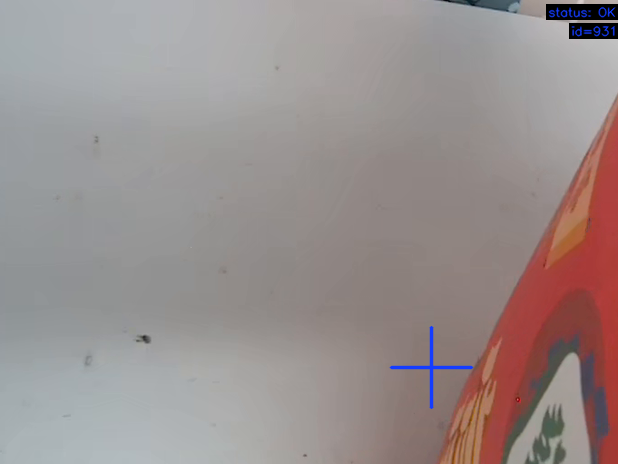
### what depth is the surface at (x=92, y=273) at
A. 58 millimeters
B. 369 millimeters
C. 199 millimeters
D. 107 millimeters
B

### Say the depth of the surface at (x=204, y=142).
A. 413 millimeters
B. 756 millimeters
A

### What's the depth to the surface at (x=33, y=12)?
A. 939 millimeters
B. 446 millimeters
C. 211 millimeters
B

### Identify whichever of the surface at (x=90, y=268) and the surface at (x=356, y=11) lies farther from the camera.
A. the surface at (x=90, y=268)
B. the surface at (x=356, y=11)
B

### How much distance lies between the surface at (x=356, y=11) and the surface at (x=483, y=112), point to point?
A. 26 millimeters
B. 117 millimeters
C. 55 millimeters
B

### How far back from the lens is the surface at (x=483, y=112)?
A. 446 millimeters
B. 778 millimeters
A

